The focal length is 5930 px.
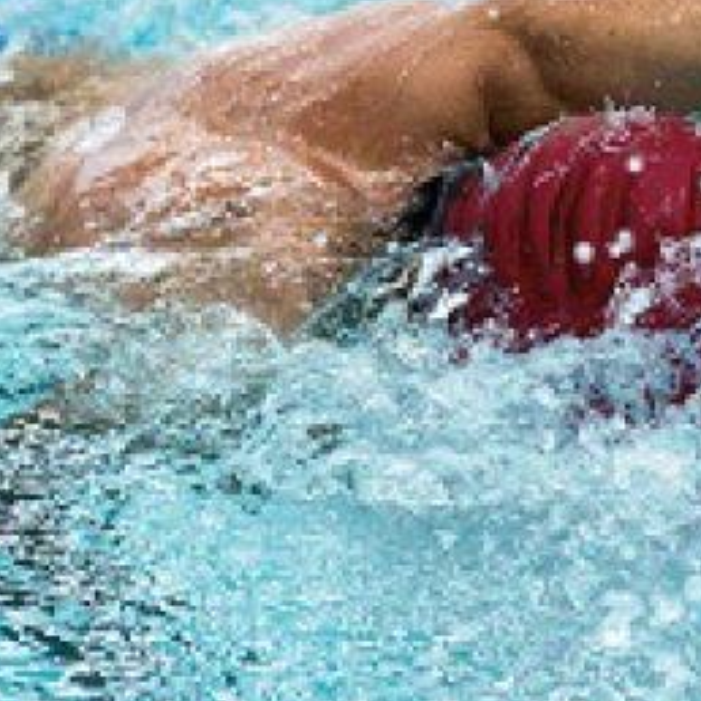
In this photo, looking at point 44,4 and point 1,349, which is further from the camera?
point 44,4

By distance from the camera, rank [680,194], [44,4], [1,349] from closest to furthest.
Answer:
[680,194]
[1,349]
[44,4]

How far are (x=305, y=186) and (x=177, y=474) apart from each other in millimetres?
287

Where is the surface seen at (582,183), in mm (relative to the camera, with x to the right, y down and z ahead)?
(187, -135, 4774)

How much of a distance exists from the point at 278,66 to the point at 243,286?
0.43m

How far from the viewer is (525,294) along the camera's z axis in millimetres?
4807

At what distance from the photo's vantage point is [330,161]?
535cm

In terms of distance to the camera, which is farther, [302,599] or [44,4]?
[44,4]

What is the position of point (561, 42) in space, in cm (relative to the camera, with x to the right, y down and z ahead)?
(18, -27, 510)

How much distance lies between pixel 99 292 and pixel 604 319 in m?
0.77

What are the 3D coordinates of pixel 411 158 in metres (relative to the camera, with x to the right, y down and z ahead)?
(0.05, -0.17, 5.26)

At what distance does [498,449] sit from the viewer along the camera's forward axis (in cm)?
517

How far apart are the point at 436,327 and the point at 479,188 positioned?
5.2 inches

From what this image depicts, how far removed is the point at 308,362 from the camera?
17.1 ft

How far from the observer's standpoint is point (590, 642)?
5.04m

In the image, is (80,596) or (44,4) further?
(44,4)

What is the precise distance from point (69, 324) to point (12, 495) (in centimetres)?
24

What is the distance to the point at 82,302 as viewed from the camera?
213 inches

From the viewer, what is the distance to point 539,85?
5.18 meters

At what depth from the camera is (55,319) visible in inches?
215

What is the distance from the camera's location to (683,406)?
4.93m

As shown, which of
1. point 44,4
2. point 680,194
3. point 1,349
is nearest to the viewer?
point 680,194

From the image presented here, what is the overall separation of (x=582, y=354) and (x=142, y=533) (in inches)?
22.1
